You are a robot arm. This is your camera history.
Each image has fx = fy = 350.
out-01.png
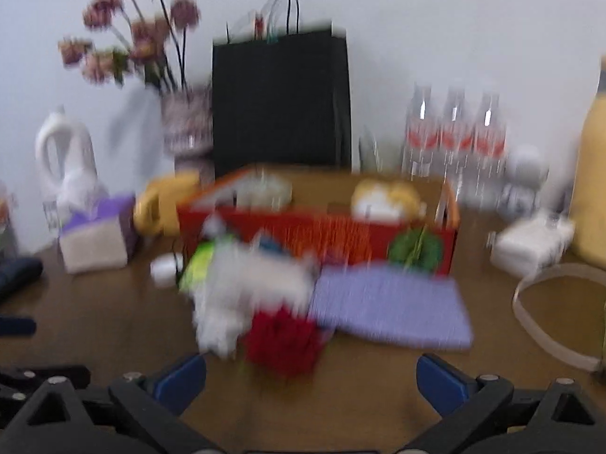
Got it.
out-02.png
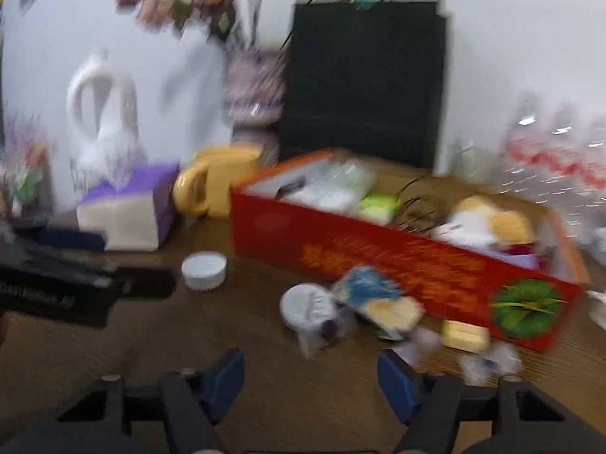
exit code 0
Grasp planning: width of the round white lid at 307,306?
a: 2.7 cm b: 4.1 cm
b
